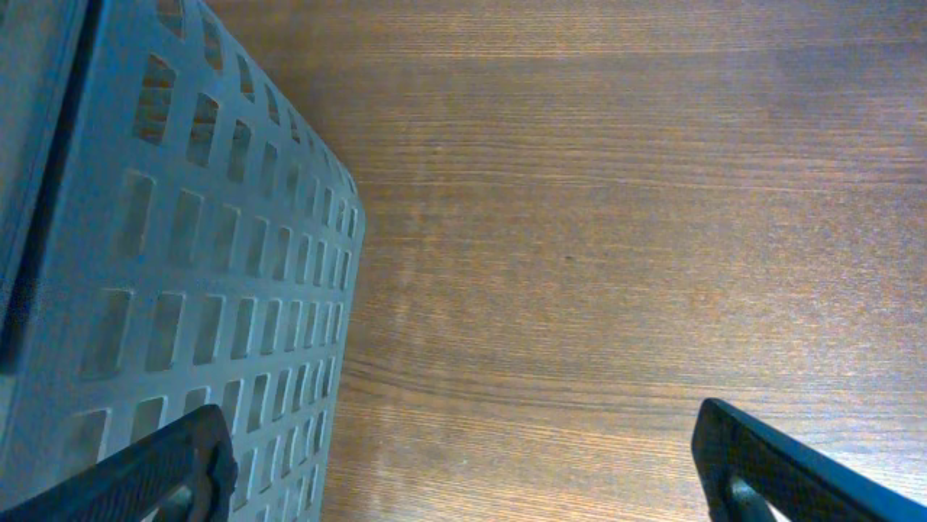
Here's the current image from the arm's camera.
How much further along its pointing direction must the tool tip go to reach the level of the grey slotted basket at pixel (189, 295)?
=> 3.1 inches.
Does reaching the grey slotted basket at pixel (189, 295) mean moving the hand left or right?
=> Left.
